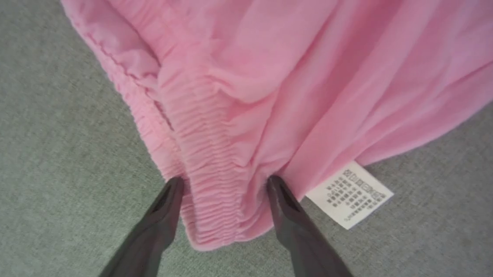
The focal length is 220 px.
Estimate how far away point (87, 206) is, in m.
0.123
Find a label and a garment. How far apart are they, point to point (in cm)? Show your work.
Label: at (350, 195), depth ≈ 10.6 cm
Garment: at (285, 87), depth ≈ 9.2 cm
Gap across the image ≈ 6.1 cm
Depth gap = 10.6 − 9.2 = 1.4 cm
Total distance = √(gap across the image² + depth gap²) = √(6.1² + 1.4²) = 6.3 cm
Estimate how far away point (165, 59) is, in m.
0.087
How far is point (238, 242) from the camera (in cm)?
11.8
